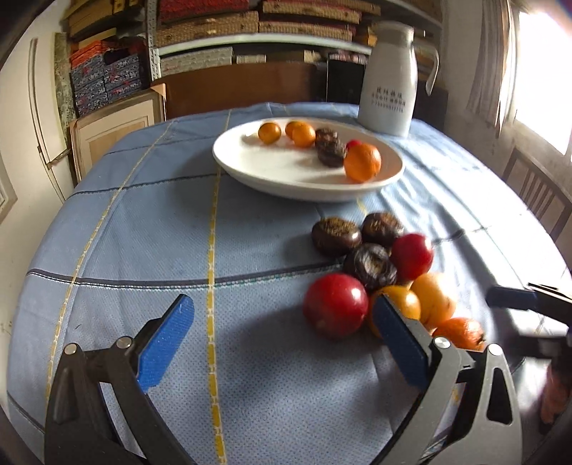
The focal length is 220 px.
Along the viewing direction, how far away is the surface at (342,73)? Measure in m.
0.914m
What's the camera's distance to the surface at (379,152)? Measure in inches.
11.7in
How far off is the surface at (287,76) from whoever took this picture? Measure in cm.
95.4cm
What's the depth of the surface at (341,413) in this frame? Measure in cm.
9.4cm
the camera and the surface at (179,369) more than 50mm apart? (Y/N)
Y
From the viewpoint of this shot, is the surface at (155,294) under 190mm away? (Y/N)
Y
